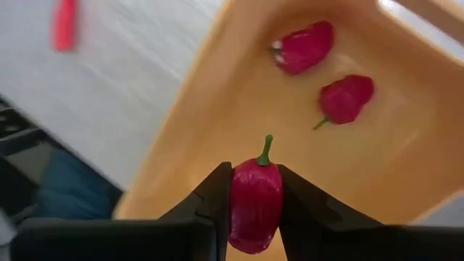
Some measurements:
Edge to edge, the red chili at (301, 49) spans 2.3 cm.
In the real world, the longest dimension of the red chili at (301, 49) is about 3.8 cm.
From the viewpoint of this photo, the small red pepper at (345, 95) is 15.1 cm away.
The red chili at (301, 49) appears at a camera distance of 13.7 cm.
